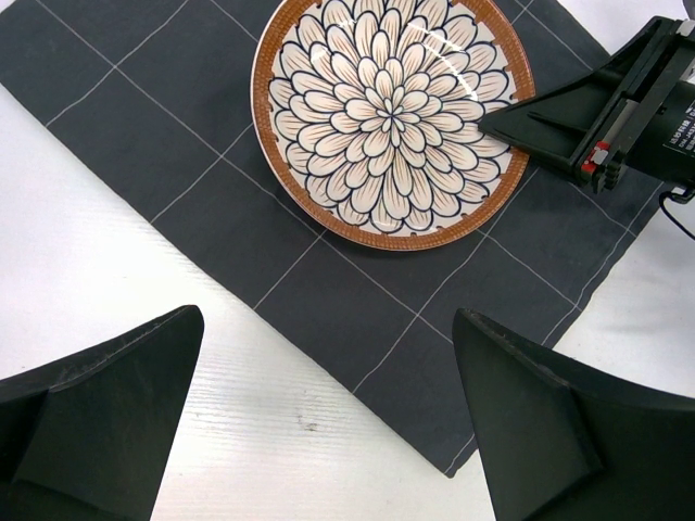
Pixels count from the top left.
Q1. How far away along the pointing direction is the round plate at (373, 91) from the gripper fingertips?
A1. 0.222 m

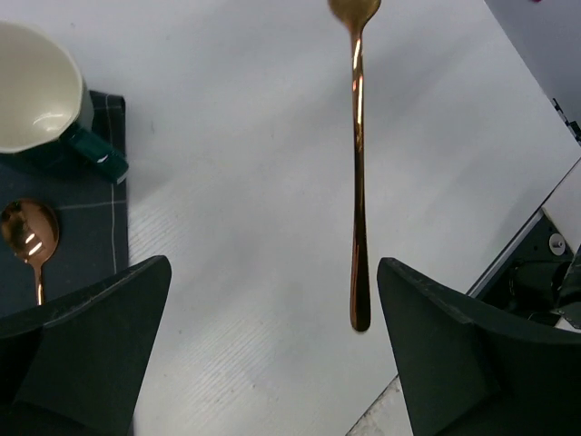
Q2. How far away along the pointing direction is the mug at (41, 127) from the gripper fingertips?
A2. 0.155 m

